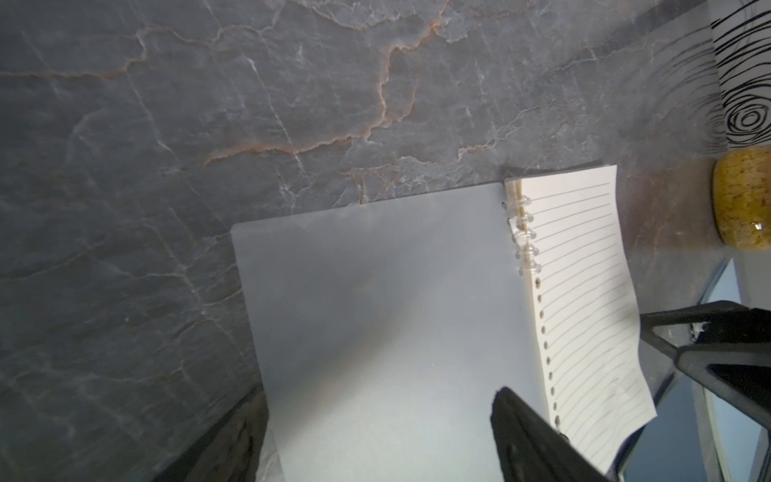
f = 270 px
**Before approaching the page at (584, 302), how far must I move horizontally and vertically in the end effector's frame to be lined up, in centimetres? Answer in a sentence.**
It's 15.2cm to the right and 4.0cm down in the gripper's frame.

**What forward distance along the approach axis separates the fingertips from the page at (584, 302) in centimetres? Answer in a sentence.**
The fingertips would draw level with the page at (584, 302) after a forward move of 10.0cm.

